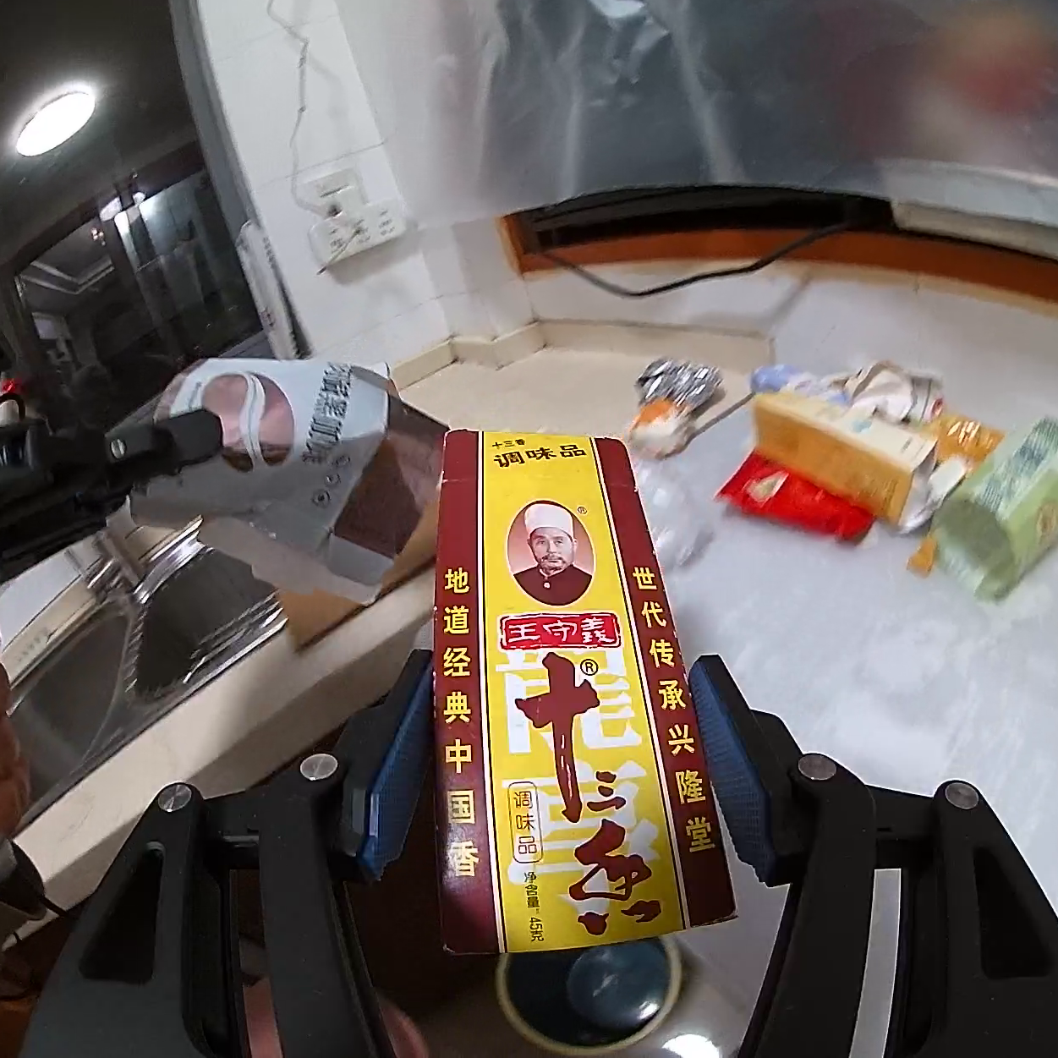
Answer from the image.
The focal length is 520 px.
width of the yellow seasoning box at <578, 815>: 52 mm.
